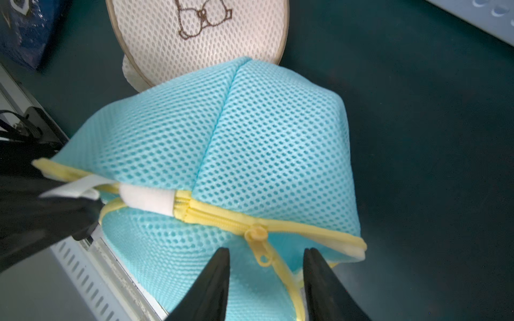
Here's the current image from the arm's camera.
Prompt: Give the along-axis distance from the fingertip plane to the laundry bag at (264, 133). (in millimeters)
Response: Estimated 36 mm.

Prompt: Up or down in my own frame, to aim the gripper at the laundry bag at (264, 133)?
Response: It's up.

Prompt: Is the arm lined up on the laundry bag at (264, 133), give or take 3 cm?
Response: no

